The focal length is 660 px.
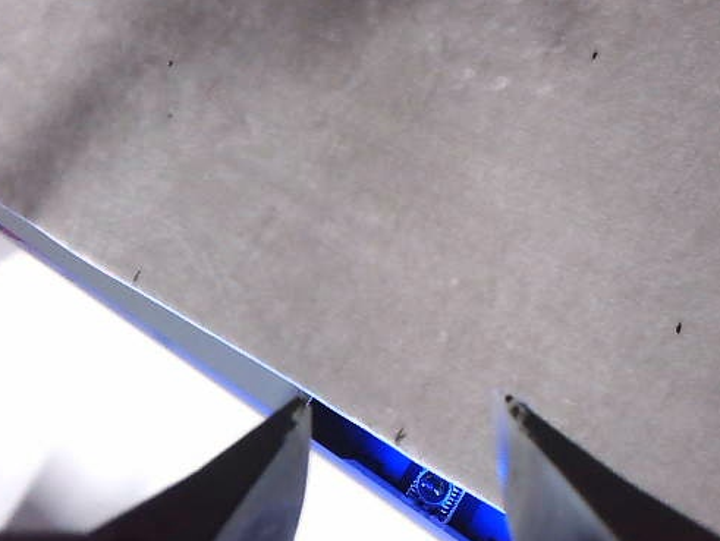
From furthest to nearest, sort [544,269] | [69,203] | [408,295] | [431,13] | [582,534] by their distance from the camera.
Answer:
[69,203] > [431,13] > [408,295] > [544,269] > [582,534]

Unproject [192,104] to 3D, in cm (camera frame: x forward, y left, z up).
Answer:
(48.5, 11.8, 11.8)

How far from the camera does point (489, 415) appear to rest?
360 millimetres

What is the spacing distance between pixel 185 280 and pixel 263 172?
9.0cm

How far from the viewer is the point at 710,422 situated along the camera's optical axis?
1.040ft

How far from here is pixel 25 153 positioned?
1.758 feet

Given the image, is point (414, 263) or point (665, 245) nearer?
point (665, 245)

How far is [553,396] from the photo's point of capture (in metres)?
0.349

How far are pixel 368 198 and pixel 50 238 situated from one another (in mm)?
251

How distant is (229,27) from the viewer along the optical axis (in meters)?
0.488

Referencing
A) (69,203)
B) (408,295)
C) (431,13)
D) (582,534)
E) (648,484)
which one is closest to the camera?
(582,534)

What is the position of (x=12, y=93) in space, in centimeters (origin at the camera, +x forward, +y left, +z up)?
(55.7, 27.6, 14.1)

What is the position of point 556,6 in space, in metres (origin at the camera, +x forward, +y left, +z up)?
(0.397, -0.119, 0.160)

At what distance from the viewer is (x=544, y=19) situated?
0.398 metres

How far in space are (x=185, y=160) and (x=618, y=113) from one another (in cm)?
28.9

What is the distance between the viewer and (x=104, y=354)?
1.531 ft

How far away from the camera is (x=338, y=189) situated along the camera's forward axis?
427mm

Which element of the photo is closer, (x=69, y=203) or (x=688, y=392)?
(x=688, y=392)

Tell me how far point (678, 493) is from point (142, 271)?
35.9cm

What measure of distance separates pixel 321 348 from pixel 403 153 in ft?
0.433

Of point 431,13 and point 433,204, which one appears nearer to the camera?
point 433,204

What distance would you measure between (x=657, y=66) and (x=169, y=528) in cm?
37.2

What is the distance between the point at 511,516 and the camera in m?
0.118
